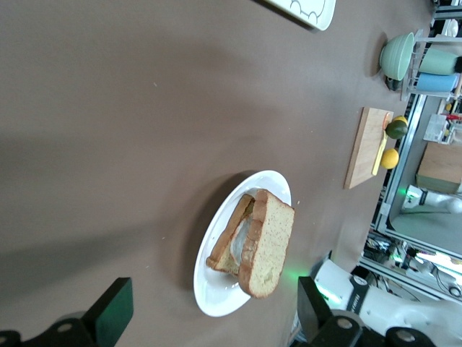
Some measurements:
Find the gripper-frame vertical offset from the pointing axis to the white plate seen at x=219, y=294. 5.0 inches down
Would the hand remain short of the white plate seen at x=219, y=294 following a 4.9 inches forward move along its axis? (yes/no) yes
